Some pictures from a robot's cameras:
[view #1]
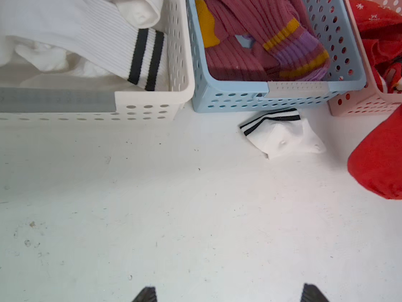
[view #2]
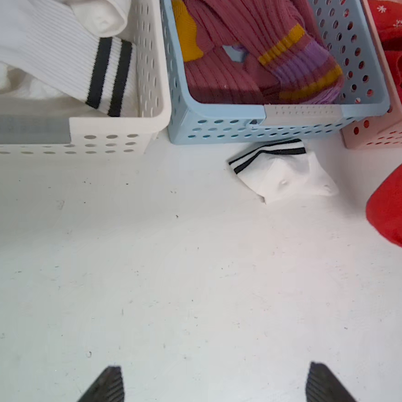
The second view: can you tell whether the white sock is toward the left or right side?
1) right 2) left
1
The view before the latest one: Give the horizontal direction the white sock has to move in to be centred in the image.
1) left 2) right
1
